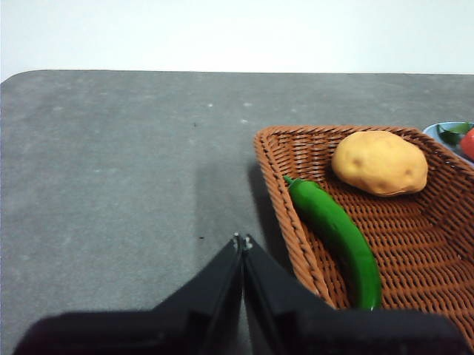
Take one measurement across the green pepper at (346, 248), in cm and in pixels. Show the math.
Actual size ≈ 12.5 cm
Opposite edges: (303, 179), (380, 304)
Apparent size = √((380 − 303)² + (304 − 179)²) = 147 px
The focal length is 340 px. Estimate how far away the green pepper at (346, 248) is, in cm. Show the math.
Distance = focal length × actual size ÷ apparent size = 340 × 12.5 ÷ 147 = 28.9 cm
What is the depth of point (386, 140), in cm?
32.4
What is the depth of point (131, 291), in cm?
25.4
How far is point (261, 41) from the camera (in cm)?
71.5
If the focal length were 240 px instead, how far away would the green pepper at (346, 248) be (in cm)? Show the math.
Distance = focal length × actual size ÷ apparent size = 240 × 12.5 ÷ 147 = 20.4 cm
